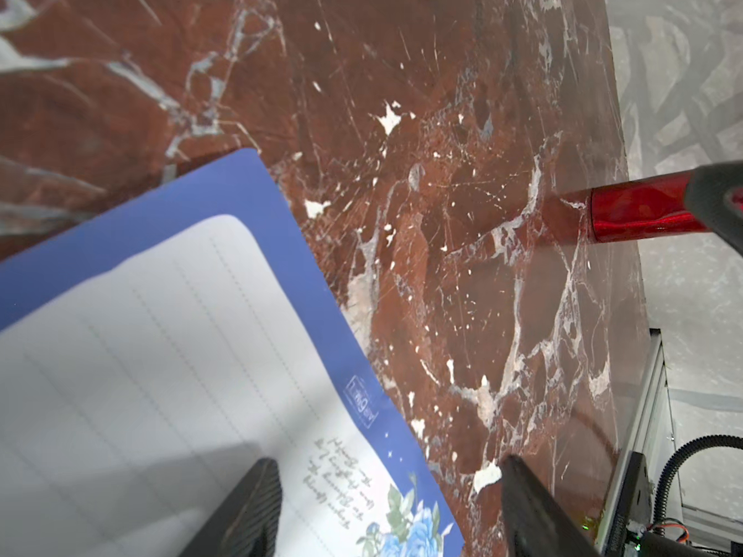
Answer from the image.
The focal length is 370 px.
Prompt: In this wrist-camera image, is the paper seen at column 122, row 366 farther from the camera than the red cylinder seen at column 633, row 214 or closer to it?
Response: closer

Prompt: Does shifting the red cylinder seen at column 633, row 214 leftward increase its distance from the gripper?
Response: no

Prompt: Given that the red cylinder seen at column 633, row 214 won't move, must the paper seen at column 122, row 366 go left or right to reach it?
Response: right

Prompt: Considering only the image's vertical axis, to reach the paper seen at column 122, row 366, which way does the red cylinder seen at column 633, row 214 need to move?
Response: down

